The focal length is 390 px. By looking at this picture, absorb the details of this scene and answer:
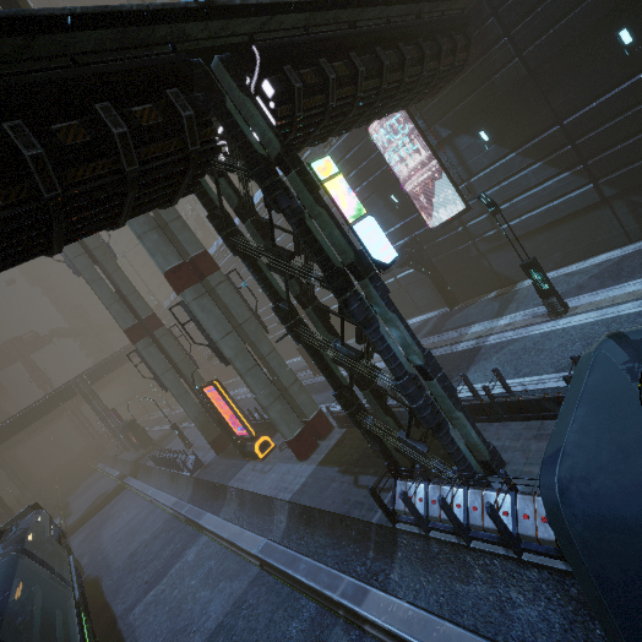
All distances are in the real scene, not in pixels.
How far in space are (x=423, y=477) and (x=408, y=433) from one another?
3.87ft

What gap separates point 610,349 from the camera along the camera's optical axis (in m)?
11.5

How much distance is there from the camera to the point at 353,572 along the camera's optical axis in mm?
11895

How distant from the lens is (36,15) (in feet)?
16.8

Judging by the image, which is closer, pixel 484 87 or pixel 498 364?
pixel 498 364

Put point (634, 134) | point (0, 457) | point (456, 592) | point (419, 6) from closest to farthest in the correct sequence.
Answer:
point (456, 592)
point (419, 6)
point (634, 134)
point (0, 457)

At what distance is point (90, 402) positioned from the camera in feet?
174

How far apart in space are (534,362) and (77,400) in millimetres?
89782

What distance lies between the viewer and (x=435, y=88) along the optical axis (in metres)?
15.7

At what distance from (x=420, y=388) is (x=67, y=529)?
45.9 meters

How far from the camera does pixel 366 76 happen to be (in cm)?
1100

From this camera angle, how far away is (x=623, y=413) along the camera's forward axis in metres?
3.85

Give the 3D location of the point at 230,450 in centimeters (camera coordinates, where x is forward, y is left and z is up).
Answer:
(2618, 585, -827)

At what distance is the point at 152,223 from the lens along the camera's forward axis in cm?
1640

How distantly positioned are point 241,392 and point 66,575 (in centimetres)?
2393

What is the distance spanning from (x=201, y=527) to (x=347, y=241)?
1840 centimetres

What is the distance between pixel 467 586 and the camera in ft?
29.6

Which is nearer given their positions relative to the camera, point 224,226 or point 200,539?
point 224,226

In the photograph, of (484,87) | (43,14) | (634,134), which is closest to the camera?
(43,14)

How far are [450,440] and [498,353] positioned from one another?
7315 mm

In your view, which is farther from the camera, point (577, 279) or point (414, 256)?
point (414, 256)

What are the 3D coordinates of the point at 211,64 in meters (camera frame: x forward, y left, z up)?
(8.53, 2.49, 5.84)

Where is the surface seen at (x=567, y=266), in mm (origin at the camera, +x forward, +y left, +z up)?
(18325, -11716, 2649)
